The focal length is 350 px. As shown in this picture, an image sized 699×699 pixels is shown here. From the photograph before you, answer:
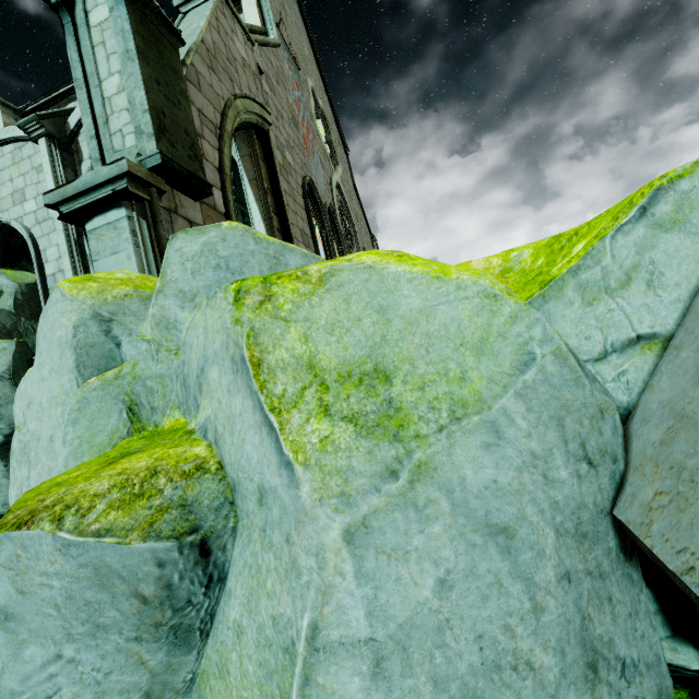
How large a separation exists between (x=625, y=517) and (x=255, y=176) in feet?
29.8

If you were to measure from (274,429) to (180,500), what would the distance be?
556mm

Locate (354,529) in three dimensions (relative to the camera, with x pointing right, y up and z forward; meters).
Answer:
(0.01, -0.53, 1.03)

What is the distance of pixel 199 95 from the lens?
568cm

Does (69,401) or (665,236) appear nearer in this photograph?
(665,236)

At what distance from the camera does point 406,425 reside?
1.18 meters

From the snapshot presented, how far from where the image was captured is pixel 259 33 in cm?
1085

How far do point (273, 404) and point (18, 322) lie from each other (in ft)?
45.7

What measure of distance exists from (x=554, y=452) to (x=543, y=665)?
65cm

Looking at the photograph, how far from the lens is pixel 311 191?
11977 millimetres

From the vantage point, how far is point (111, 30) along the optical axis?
13.6 ft

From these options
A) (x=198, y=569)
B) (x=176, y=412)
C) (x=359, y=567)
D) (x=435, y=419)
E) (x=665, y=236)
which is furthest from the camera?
(x=176, y=412)

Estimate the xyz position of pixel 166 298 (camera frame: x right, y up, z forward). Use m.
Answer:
(-1.64, 0.45, 3.13)

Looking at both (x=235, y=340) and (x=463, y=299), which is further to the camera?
(x=235, y=340)

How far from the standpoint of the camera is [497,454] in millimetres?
1150

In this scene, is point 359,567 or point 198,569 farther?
point 198,569

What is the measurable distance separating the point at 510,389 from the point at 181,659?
5.36ft

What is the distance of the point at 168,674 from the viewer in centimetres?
137

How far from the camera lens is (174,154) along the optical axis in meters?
4.21

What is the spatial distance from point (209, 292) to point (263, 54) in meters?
10.8

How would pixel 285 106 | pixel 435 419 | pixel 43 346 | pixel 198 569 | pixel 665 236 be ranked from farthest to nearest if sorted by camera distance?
1. pixel 285 106
2. pixel 43 346
3. pixel 665 236
4. pixel 198 569
5. pixel 435 419

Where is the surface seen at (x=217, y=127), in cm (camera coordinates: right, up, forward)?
(-227, 384, 604)

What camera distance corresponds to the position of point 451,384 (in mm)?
1251
